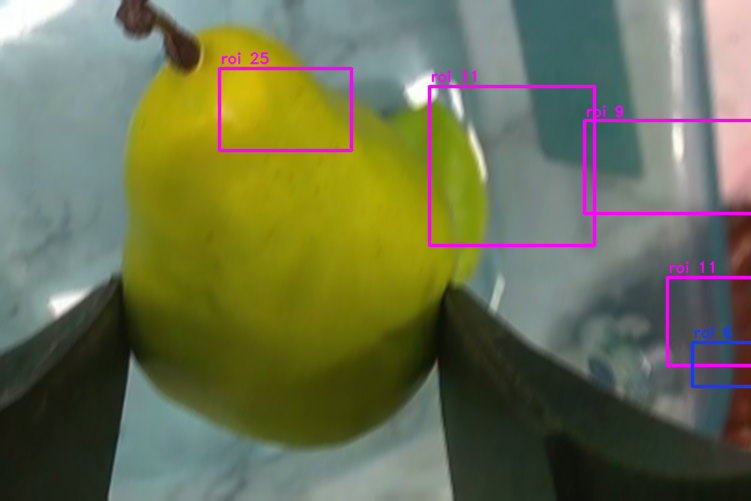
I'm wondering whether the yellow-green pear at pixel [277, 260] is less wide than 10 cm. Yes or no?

yes

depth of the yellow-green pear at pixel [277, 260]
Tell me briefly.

From the viewpoint of this photo, the yellow-green pear at pixel [277, 260] is 11.7 cm away.

